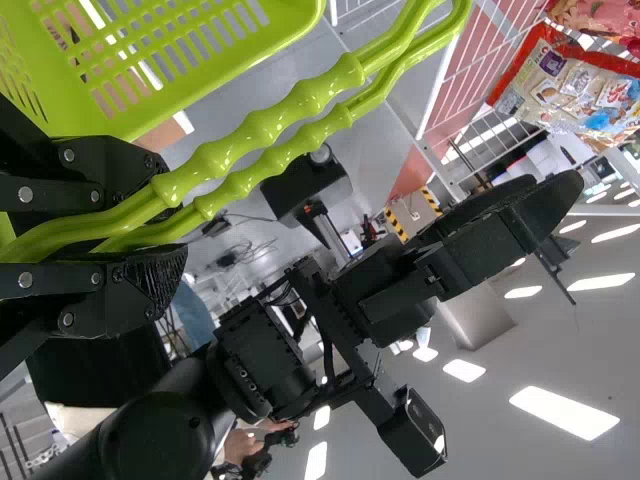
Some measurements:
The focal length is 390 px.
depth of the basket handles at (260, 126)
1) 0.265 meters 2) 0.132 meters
2)
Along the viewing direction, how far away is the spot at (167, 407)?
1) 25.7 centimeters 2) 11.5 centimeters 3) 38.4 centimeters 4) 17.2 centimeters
1)
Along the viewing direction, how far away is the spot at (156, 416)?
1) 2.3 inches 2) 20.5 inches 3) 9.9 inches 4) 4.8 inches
3)
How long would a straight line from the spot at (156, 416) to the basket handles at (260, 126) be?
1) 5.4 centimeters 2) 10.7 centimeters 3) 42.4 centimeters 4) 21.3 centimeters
4)
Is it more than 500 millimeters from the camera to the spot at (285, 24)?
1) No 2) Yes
1)
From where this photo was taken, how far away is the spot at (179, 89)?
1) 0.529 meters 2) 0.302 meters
2)
